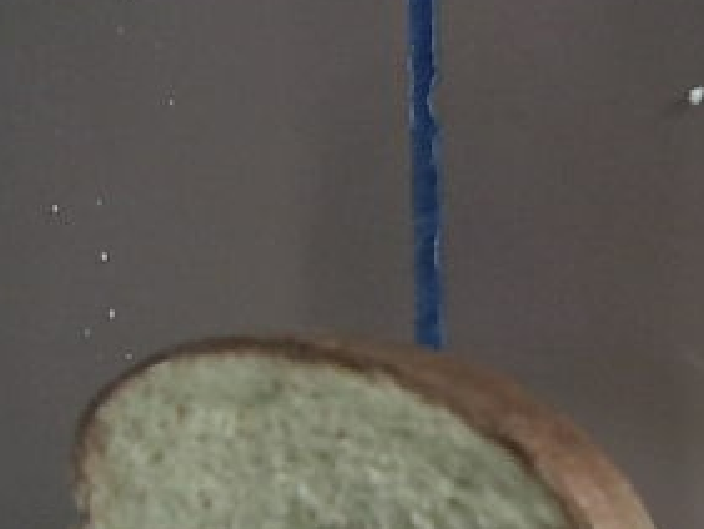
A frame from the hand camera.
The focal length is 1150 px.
- farther one between the point at column 508, row 275 and the point at column 13, row 103: point at column 13, row 103
- the point at column 682, row 213 depth from viewpoint (m): 0.285
- range to the point at column 185, row 13 (m): 0.387
- range to the point at column 485, row 270 (m): 0.321
- the point at column 508, row 275 distance from the point at column 185, row 13 (m): 0.146
- the point at column 602, row 360 vs the point at column 106, row 315 nearer: point at column 602, row 360
- the point at column 682, row 213 distance from the point at column 602, row 360 (m): 0.045
